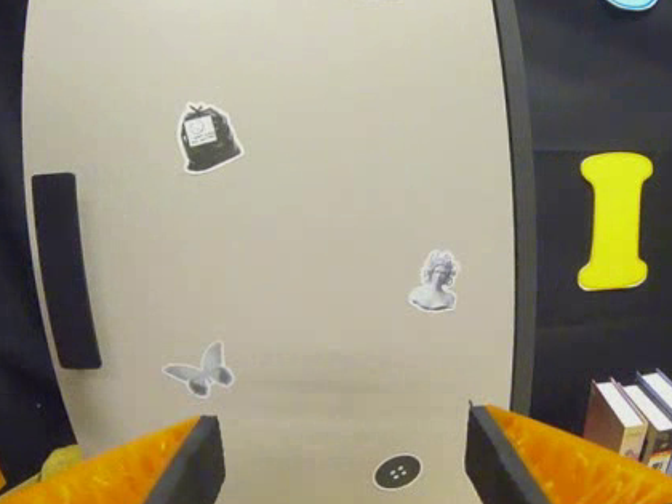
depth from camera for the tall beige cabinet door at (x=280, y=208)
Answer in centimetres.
36.4
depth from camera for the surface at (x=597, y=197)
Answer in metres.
0.885
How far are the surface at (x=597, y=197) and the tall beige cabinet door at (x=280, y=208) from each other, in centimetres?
75.2
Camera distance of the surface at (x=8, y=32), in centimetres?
91.5
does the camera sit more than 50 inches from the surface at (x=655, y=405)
No
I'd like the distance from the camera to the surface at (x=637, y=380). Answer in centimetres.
61.1
